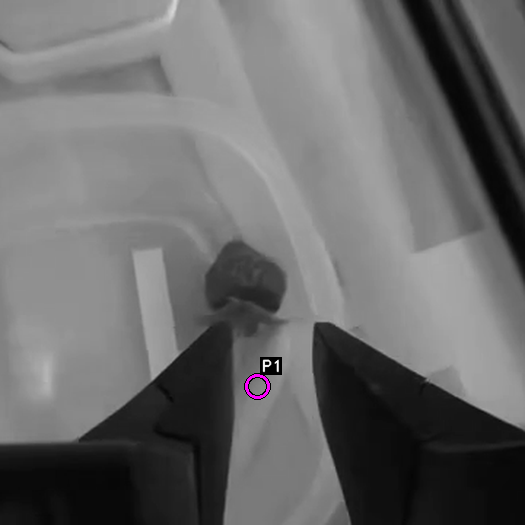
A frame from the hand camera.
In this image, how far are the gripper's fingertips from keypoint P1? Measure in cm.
6.9 cm
